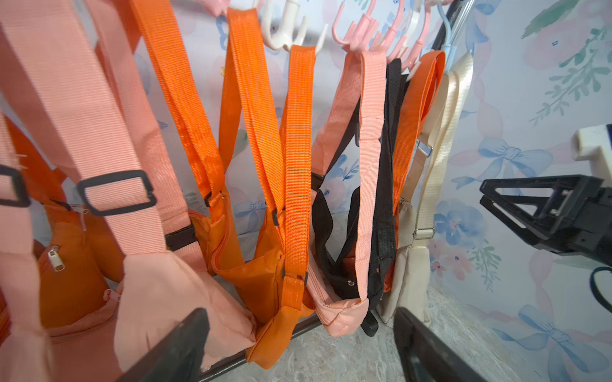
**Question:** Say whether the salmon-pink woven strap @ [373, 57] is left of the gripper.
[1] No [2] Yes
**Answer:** [1] No

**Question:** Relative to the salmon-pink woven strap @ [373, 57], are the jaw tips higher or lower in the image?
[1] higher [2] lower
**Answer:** [2] lower

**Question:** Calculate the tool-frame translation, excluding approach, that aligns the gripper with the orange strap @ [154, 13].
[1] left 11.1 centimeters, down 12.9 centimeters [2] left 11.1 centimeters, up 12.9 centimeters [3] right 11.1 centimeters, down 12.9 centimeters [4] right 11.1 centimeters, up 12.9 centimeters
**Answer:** [2] left 11.1 centimeters, up 12.9 centimeters

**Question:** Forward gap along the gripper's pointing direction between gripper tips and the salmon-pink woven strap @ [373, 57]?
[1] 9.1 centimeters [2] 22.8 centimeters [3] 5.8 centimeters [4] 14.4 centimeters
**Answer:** [2] 22.8 centimeters

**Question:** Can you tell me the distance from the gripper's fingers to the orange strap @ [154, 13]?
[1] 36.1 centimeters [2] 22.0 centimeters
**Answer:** [2] 22.0 centimeters

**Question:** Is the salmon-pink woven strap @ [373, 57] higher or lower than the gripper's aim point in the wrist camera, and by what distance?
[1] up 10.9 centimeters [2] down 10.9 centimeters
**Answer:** [1] up 10.9 centimeters

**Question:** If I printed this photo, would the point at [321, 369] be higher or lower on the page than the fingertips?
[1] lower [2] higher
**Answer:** [1] lower

